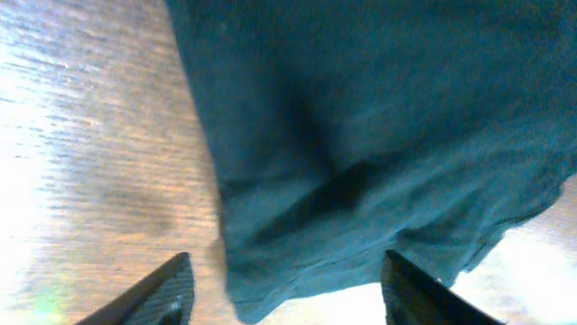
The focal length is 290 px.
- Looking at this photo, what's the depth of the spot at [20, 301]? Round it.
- roughly 11 cm
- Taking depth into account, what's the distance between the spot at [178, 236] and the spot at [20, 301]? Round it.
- roughly 6 cm
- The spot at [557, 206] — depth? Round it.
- roughly 14 cm
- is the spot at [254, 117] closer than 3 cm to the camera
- no
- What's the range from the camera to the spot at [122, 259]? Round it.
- roughly 10 cm
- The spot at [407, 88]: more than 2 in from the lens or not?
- yes
